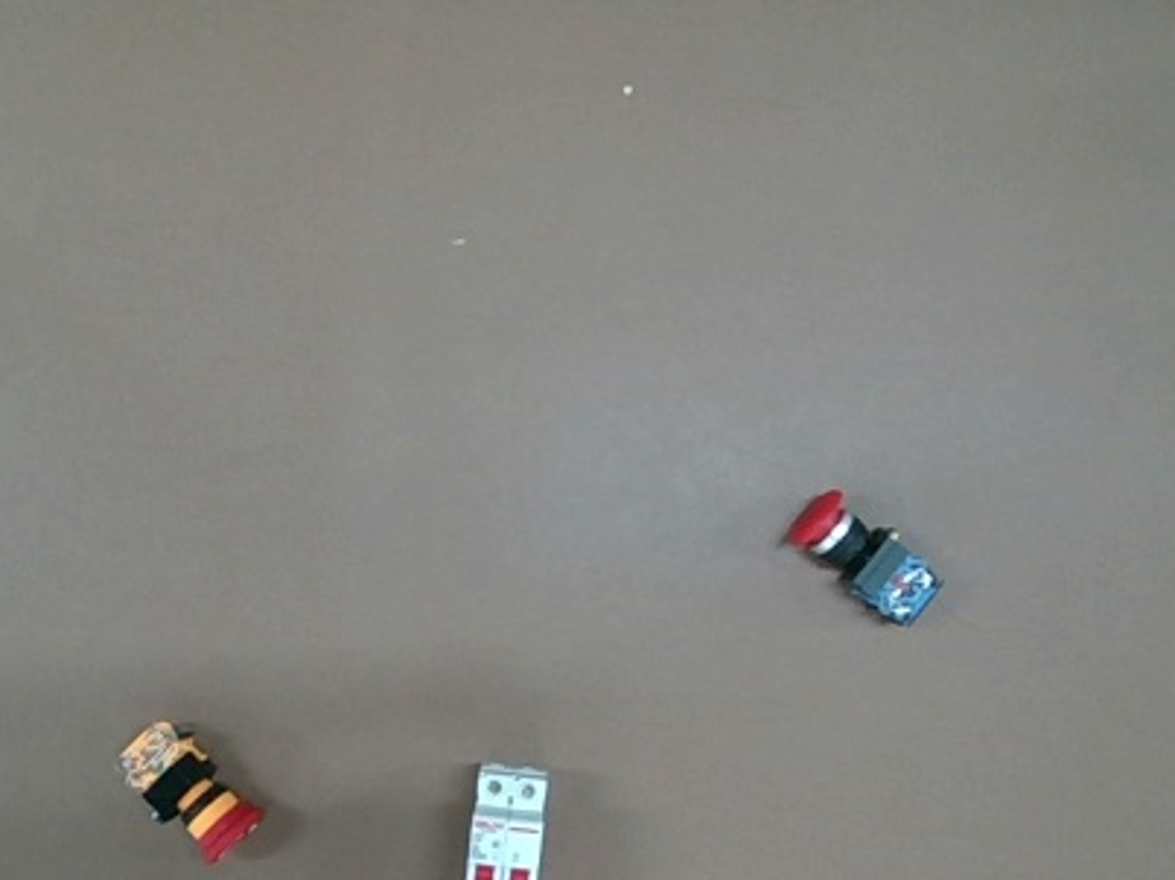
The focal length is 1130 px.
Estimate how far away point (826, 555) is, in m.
0.605
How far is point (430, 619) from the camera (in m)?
0.626
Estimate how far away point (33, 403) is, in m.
0.625
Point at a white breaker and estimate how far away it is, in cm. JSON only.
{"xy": [511, 846], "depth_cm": 56.1}
